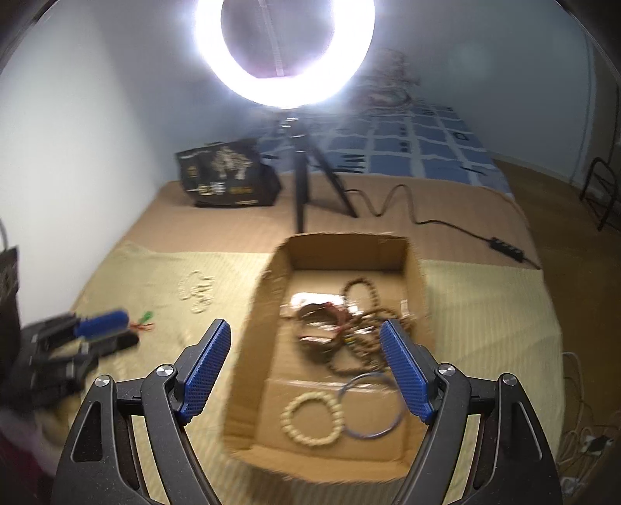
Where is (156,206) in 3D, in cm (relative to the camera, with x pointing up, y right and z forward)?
(15.6, -44.8, 60.5)

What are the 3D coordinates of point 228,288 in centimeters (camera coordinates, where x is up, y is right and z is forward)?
(-4.5, -11.8, 34.8)

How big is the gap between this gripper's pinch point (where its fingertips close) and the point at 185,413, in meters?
0.081

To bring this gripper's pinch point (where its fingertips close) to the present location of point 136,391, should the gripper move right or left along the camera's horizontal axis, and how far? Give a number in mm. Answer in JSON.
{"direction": "left", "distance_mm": 63}

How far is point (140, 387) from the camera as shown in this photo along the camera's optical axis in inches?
2.46

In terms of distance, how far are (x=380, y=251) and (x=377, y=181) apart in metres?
0.249

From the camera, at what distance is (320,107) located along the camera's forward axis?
933mm

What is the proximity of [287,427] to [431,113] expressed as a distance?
130.1 cm

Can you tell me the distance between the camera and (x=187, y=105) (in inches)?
25.70

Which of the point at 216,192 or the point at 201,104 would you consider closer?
the point at 216,192

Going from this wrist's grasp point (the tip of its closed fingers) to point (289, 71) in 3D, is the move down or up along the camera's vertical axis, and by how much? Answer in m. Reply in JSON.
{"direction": "up", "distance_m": 0.264}

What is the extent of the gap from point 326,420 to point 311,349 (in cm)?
8.5

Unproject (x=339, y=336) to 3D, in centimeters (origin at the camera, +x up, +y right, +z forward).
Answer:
(-8.4, 3.6, 24.6)

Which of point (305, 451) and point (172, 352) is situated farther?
point (172, 352)

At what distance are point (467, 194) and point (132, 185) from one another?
87.5 cm

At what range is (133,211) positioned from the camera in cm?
57.4

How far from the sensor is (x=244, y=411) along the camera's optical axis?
0.191 metres

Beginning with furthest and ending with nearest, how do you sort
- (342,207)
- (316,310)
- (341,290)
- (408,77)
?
(408,77) → (342,207) → (341,290) → (316,310)

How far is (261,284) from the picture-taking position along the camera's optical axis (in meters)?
0.264

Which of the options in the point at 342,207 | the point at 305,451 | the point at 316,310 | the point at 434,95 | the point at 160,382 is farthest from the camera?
the point at 434,95

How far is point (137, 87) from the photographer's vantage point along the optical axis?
1.465ft

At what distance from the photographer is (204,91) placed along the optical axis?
0.698m

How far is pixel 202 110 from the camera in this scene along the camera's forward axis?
0.725 meters

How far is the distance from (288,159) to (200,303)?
0.485m

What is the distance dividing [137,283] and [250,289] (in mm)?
265

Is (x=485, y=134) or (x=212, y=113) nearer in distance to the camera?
(x=212, y=113)

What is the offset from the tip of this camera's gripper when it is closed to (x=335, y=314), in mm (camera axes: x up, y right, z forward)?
(-27, 33, 139)
